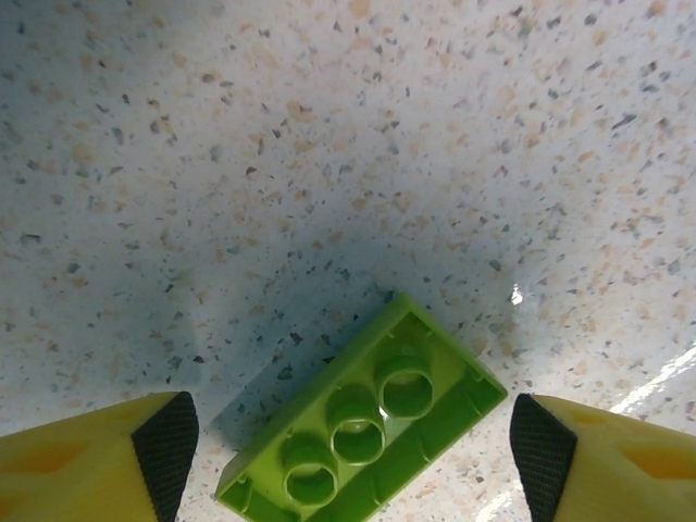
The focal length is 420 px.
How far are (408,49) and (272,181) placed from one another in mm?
39

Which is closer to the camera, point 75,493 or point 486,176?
point 75,493

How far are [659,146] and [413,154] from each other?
56 mm

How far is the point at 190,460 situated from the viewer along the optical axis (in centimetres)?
9.1

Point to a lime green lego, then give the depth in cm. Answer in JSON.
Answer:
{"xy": [364, 424], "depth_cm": 9.9}

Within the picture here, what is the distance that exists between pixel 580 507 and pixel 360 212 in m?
0.067

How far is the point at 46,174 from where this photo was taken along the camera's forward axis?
0.090m

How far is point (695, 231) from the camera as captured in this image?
99mm

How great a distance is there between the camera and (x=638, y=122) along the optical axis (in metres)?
0.093

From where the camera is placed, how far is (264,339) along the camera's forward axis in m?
0.101

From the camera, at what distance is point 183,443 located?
0.087 m

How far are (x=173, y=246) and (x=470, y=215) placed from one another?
0.221 feet

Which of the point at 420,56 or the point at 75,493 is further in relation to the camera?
the point at 420,56

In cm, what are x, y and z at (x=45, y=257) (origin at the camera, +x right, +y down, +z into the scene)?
(-6.8, -0.1, 9.4)

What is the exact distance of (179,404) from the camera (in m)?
0.085

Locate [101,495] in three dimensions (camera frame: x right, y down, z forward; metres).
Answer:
(-0.035, 0.034, 0.060)

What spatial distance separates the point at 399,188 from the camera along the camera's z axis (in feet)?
0.308

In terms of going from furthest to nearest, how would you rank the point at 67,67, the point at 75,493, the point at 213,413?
the point at 213,413
the point at 67,67
the point at 75,493
